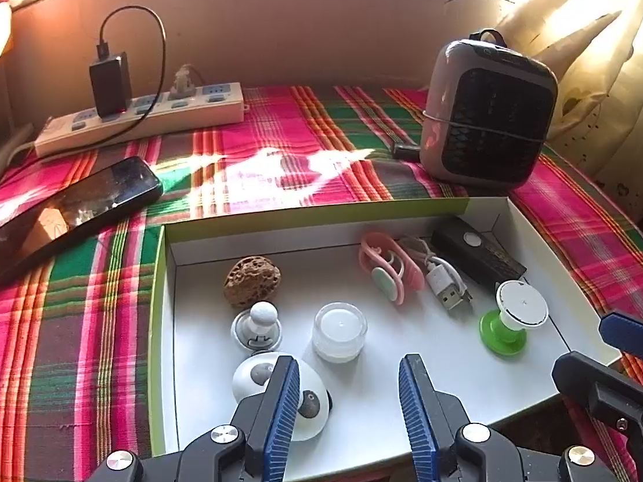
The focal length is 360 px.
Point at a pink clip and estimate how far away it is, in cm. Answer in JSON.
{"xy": [378, 245], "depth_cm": 22.3}
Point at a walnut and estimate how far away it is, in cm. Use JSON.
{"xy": [252, 281], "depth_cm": 17.5}
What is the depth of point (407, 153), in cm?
33.3
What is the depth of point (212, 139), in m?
0.320
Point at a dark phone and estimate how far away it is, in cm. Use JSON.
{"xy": [104, 198], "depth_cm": 22.9}
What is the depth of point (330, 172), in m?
0.296
